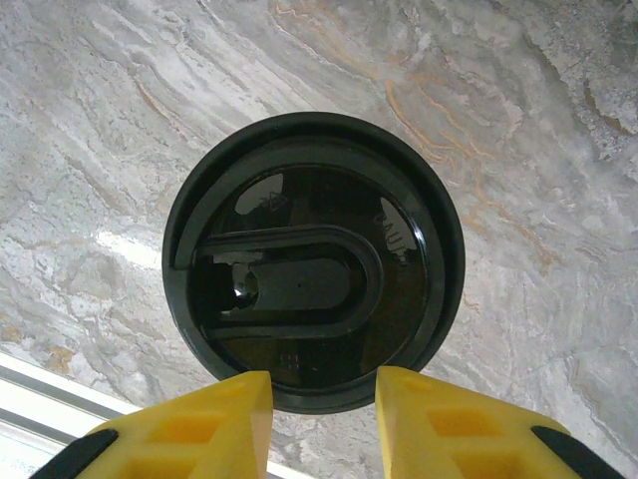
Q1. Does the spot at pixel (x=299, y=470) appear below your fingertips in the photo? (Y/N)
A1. Y

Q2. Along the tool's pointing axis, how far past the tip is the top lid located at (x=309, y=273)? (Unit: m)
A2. ~0.017 metres

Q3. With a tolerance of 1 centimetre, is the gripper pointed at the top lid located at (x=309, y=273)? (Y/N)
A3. N

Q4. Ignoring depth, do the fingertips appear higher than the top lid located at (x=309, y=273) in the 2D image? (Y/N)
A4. N

